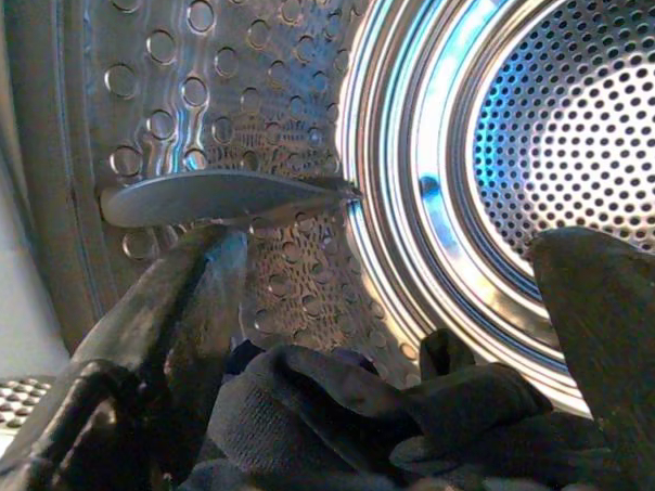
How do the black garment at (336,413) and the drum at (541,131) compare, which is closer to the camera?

black garment

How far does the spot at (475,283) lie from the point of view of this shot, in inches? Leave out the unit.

20.4

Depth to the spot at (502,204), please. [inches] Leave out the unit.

20.3

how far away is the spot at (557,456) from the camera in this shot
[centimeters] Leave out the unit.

12.1

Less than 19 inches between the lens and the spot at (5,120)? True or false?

true

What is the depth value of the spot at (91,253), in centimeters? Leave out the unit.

26.7

